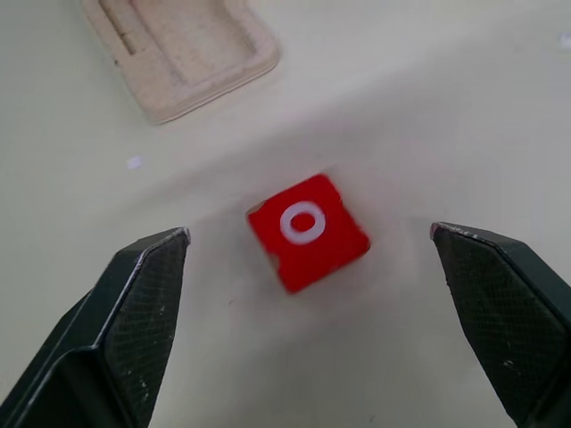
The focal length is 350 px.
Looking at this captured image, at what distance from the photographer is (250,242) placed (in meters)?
0.114

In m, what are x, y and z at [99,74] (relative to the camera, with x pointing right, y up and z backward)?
(-0.075, 0.056, -0.141)

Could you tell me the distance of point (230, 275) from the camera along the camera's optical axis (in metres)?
0.110

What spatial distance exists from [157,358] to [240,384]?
0.029 metres

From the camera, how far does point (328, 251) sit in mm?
107

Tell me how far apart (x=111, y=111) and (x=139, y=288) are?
94mm

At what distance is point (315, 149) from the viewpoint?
0.125 metres

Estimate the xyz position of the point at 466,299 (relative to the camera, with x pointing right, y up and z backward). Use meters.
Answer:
(0.043, -0.020, -0.083)

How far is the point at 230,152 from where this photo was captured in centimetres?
12.7

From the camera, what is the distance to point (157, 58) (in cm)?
14.0

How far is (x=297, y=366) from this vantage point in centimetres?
9.9

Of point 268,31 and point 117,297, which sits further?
point 268,31

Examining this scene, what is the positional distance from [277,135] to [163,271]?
0.225 feet

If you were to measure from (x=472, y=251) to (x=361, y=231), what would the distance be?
0.034 meters

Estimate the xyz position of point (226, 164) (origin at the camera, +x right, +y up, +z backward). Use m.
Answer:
(-0.020, 0.017, -0.125)

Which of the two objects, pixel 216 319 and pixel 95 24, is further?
pixel 95 24

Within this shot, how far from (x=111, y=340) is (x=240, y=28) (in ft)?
0.429

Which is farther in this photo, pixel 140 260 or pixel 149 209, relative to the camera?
pixel 149 209

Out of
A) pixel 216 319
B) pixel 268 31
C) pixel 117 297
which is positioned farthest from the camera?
pixel 268 31

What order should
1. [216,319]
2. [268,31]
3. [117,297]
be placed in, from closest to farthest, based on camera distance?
[117,297] < [216,319] < [268,31]

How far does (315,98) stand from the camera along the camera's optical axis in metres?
0.132

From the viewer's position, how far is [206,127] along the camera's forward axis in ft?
0.428

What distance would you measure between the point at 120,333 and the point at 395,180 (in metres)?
0.094
